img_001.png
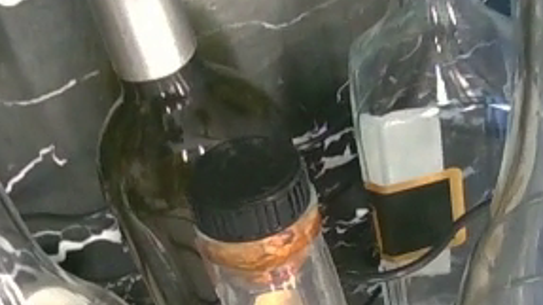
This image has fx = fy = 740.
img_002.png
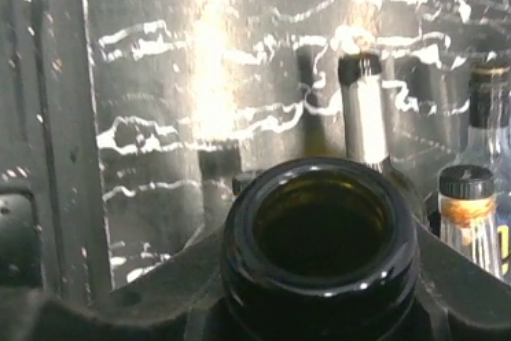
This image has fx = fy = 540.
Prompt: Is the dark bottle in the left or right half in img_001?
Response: left

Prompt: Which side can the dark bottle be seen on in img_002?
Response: right

